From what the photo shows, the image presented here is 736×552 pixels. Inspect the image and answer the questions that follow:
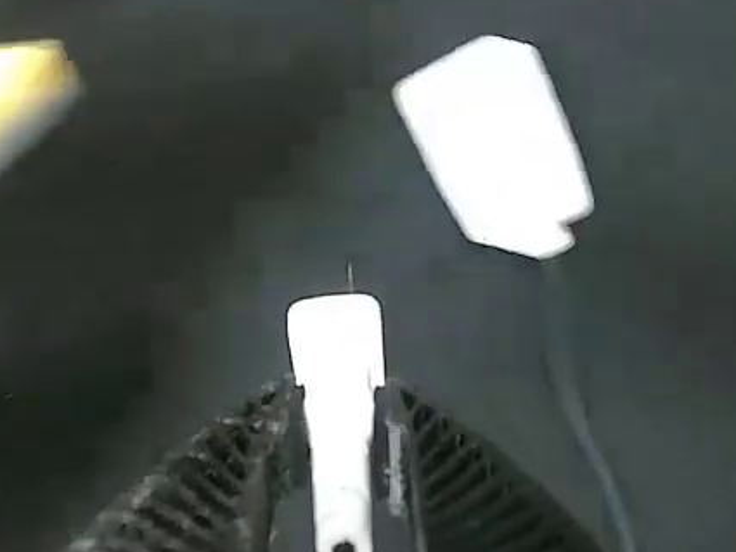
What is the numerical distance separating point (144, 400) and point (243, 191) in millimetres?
76

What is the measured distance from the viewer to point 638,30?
0.217 meters

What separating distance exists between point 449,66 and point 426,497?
14.8cm

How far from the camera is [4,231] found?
24.0 centimetres

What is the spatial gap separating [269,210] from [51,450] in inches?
4.31

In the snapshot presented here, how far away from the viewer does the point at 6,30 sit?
225 mm

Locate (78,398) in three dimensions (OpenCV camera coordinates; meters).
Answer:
(-0.092, 0.039, 0.253)

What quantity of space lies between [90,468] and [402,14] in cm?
17.3

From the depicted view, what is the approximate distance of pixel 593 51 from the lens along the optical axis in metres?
0.219

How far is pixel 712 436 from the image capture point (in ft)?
0.810

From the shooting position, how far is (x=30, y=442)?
0.258m

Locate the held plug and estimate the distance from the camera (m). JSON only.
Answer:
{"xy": [336, 348], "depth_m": 0.131}

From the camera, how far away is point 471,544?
3.69 inches

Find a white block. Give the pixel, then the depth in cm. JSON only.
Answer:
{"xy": [496, 147], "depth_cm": 22.6}

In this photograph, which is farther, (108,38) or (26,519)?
(26,519)

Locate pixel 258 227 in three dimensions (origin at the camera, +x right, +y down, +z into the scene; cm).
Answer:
(-3.3, -1.4, 23.6)

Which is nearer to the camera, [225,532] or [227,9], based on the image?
[225,532]

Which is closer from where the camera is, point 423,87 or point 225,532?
point 225,532

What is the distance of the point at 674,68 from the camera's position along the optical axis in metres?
0.219
